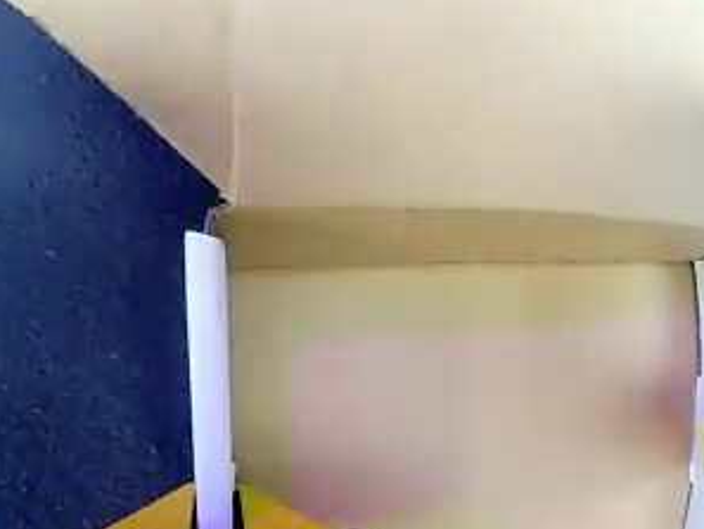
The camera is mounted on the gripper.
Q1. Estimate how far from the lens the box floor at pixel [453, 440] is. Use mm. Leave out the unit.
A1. 125

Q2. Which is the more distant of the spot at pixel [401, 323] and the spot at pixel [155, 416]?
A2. spot at pixel [401, 323]

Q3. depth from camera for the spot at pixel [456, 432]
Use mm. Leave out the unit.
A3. 125

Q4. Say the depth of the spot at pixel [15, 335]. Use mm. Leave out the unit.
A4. 93

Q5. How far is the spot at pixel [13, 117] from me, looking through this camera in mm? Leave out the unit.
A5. 99

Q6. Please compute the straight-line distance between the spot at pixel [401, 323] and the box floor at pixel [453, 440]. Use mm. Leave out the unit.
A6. 34

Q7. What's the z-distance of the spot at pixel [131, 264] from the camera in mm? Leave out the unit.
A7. 104

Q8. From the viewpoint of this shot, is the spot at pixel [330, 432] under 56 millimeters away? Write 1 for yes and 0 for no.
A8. 0

